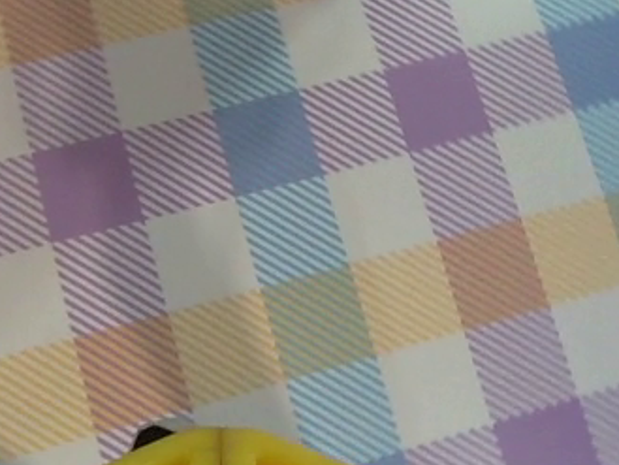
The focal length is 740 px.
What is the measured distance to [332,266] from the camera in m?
0.71

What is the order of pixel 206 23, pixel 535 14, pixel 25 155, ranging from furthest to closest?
pixel 535 14
pixel 206 23
pixel 25 155

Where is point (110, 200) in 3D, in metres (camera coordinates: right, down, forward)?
(-0.186, -0.030, 0.674)

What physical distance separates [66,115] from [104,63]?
0.06 metres

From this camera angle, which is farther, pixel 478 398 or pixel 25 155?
pixel 478 398

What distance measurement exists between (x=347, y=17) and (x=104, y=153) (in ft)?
0.91

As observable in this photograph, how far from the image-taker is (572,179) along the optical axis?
2.505ft

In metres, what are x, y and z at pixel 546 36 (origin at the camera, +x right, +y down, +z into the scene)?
(0.241, -0.202, 0.781)

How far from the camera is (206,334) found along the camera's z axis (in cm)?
67.7

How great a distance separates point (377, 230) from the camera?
2.364 feet

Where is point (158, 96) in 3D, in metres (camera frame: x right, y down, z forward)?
(-0.145, -0.131, 0.696)

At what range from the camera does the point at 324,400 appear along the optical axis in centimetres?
69.0

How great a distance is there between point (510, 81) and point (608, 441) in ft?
1.17

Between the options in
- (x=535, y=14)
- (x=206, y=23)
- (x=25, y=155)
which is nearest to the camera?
(x=25, y=155)

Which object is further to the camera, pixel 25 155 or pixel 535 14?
pixel 535 14

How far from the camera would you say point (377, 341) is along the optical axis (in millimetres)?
707

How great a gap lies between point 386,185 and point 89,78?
305 millimetres

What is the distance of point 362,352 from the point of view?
0.70 metres

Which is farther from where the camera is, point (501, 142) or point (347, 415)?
point (501, 142)

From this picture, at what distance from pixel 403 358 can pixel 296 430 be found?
120 mm

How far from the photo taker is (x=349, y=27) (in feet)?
2.44

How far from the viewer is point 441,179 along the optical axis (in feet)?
2.42

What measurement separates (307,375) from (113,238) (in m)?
0.22
